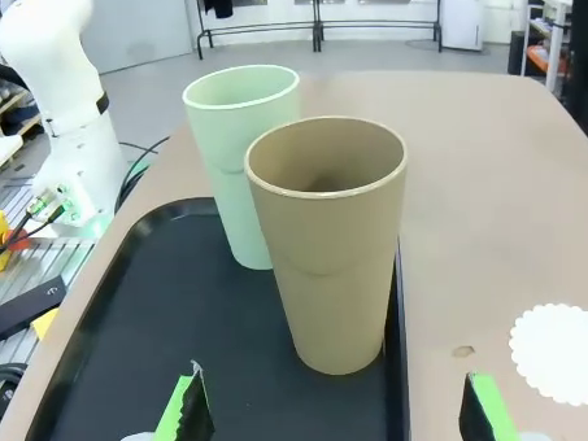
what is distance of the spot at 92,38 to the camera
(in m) approximately 3.838 m
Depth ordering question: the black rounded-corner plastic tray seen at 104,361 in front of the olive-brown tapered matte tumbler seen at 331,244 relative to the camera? no
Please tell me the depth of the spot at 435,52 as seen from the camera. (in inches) approximately 138.3 in
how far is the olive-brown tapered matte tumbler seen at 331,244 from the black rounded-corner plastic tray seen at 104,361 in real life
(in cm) approximately 22.4 cm
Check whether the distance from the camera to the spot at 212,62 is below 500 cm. yes
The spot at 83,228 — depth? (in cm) approximately 72.4 cm
